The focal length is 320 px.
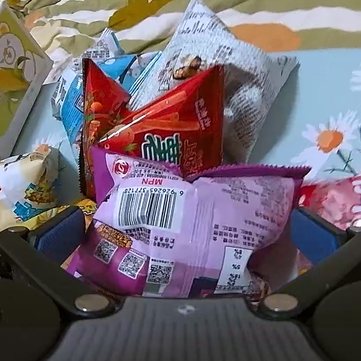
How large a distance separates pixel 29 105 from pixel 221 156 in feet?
0.909

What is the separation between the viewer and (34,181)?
0.699 ft

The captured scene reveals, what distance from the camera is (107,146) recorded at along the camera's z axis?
18.0 cm

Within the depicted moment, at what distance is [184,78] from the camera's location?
0.206 meters

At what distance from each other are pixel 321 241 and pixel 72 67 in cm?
25.0

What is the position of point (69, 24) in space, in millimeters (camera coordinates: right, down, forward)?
(-315, -429, 788)

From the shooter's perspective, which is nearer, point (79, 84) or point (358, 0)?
point (79, 84)

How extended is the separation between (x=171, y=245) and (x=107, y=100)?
12.8cm

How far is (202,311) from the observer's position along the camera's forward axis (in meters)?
0.060

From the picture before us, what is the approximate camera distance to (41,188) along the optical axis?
0.717 feet

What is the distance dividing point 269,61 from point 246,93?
1.25 inches

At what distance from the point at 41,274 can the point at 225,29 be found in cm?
20.3

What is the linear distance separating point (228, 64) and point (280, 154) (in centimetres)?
8.0

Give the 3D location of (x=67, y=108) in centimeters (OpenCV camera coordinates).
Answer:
(-10.0, -6.2, 26.6)

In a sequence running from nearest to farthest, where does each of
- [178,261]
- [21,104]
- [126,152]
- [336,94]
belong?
[178,261], [126,152], [336,94], [21,104]

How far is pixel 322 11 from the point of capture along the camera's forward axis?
516 millimetres

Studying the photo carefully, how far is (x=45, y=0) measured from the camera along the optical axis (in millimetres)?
952

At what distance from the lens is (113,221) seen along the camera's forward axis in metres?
0.123

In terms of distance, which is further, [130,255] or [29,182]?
[29,182]

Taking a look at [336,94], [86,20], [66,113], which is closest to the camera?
[336,94]

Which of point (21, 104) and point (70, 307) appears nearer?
point (70, 307)

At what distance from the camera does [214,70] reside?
0.182 meters

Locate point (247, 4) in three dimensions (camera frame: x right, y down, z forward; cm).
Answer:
(14.3, -37.0, 60.0)
